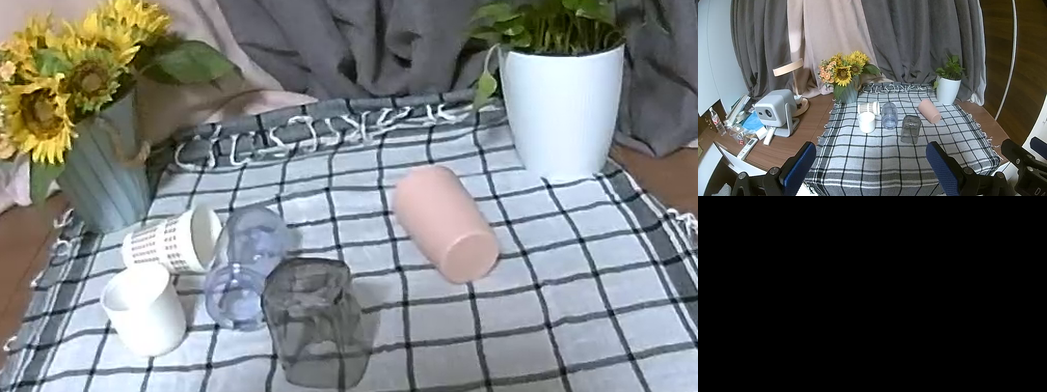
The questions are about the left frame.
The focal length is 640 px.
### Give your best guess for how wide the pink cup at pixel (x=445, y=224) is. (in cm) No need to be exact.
That'd be about 7 centimeters.

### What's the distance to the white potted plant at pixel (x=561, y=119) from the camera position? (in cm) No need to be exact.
Depth: 66 centimeters.

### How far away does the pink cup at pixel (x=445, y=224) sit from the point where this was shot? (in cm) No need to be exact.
Close to 57 centimeters.

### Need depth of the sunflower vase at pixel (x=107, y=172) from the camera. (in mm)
683 millimeters or so.

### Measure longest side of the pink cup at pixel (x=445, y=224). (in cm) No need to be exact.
That's around 12 centimeters.

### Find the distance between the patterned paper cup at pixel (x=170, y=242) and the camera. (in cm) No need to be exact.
60 centimeters or so.

